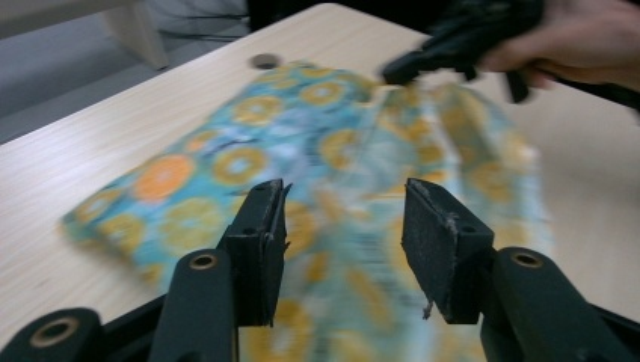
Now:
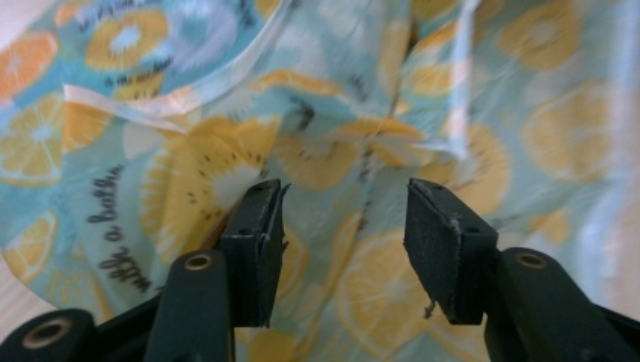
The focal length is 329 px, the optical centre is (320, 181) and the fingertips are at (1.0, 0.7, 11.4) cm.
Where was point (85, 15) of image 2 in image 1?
[206, 149]
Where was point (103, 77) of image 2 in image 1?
[223, 190]
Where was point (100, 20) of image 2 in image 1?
[218, 152]
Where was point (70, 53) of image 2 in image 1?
[199, 172]
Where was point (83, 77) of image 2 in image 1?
[210, 189]
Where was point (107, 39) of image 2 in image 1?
[224, 166]
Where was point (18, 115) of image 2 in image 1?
[172, 209]
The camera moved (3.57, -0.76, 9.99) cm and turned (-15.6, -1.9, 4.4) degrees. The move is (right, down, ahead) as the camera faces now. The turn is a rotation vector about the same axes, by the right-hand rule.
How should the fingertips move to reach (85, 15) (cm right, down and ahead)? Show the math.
In image 1: (206, 149)
Lens distortion: small
Without the rotation = (206, 149) rotated by (15.6, 1.9, -4.4) degrees = (206, 64)
Disparity in x = 206 − 85 = 121 px
Pixels from centre = 206 − 320 = -114 px
Depth = (focal length × move right − pixels from centre × move ahead) / disparity = (329 × 3.57 − (-114) × 9.99) / 121 = (1174.53 − (-1138.86)) / 121 = 2313.39 / 121 = 19.1 cm
Right of the camera ≈ -13.8 cm
Down from the camera ≈ -9.7 cm
From the fingertips = (right, down, depth) − fingertips = (-13.8, -9.7, 19.1) − (1.0, 0.7, 11.4) = (-14.8, -10.4, 7.7) cm
Between the fingers? no
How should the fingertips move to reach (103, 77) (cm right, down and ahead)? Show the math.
In image 1: (223, 190)
Lens distortion: small
Without the rotation = (223, 190) rotated by (15.6, 1.9, -4.4) degrees = (230, 106)
Disparity in x = 230 − 103 = 127 px
Pixels from centre = 230 − 320 = -90 px
Depth = (focal length × move right − pixels from centre × move ahead) / disparity = (329 × 3.57 − (-90) × 9.99) / 127 = (1174.53 − (-899.1)) / 127 = 2073.63 / 127 = 16.3 cm
Right of the camera ≈ -10.9 cm
Down from the camera ≈ -5.2 cm
From the fingertips = (right, down, depth) − fingertips = (-10.9, -5.2, 16.3) − (1.0, 0.7, 11.4) = (-11.9, -5.9, 4.9) cm
Between the fingers? no
